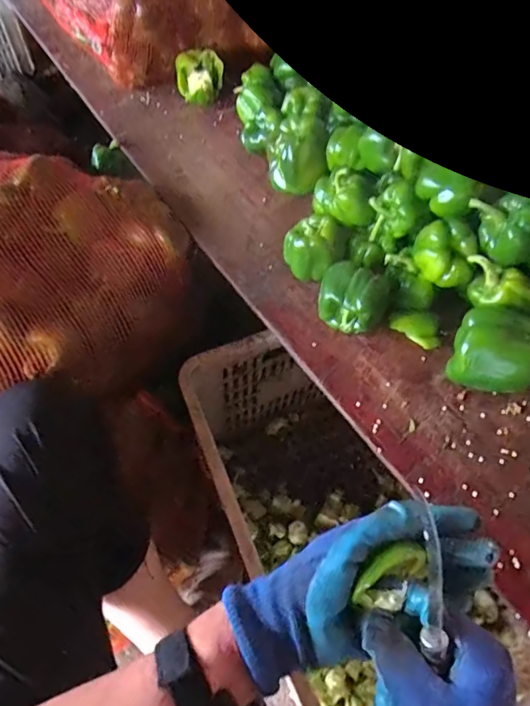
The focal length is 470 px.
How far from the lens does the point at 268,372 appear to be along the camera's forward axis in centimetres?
74.6

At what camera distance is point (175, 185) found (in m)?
0.73

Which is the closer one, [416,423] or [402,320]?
[416,423]

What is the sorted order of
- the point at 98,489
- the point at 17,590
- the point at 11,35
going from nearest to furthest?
the point at 17,590 → the point at 98,489 → the point at 11,35

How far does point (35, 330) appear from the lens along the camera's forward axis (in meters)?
0.55

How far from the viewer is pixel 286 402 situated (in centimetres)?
87.2

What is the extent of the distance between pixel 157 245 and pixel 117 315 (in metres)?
0.12

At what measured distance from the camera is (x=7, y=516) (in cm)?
40.8

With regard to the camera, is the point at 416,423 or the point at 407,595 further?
the point at 416,423

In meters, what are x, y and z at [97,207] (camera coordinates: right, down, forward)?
(-0.233, -0.202, 0.649)

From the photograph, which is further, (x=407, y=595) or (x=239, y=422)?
(x=239, y=422)

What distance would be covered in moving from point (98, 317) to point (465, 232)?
0.45m

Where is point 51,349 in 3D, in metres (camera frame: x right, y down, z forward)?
(-0.250, -0.004, 0.548)

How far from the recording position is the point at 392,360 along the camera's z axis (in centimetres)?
57.2

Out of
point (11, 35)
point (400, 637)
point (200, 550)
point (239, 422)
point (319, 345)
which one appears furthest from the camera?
point (11, 35)

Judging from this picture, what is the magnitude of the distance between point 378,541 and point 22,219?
57.0 cm

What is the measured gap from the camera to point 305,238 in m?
0.59

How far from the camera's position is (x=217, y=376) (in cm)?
67.7

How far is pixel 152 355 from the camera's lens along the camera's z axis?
67.2 cm

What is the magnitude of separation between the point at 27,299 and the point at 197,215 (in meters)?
0.27

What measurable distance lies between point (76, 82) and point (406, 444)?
86.9 cm

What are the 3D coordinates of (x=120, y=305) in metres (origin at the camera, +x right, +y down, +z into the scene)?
(-0.192, -0.063, 0.622)

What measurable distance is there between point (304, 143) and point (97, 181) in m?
0.30
